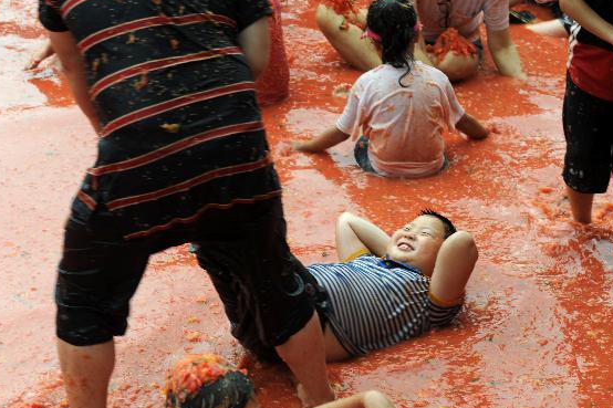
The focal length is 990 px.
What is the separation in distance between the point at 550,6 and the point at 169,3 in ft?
15.5

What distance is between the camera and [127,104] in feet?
7.92

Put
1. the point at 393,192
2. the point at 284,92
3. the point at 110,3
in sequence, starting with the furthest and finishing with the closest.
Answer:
1. the point at 284,92
2. the point at 393,192
3. the point at 110,3

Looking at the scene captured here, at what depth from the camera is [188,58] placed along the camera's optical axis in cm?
246

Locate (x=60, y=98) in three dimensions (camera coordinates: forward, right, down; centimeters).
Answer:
(546, -134, -57)

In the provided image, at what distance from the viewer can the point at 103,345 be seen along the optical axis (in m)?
2.69

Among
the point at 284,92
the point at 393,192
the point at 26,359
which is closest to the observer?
the point at 26,359

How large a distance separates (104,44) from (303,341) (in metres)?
1.01

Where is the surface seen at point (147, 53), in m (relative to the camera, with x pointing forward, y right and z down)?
(2.42, -0.39, -0.37)

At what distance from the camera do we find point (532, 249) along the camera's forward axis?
396 cm

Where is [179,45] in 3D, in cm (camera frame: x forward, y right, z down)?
(245, -31, -39)

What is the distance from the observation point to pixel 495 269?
3.83 m

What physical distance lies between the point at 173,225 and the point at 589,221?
2237 millimetres

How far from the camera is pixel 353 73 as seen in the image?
19.1 ft

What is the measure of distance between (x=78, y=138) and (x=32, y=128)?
0.28 meters

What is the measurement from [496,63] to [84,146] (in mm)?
2366

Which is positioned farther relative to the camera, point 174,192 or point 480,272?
point 480,272

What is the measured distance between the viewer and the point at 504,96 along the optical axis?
17.9 feet

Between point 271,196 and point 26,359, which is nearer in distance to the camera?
point 271,196

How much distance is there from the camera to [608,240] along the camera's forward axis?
4.02 metres

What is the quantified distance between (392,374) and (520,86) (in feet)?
9.17

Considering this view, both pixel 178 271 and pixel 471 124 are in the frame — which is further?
pixel 471 124

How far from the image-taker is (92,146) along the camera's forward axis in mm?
4938
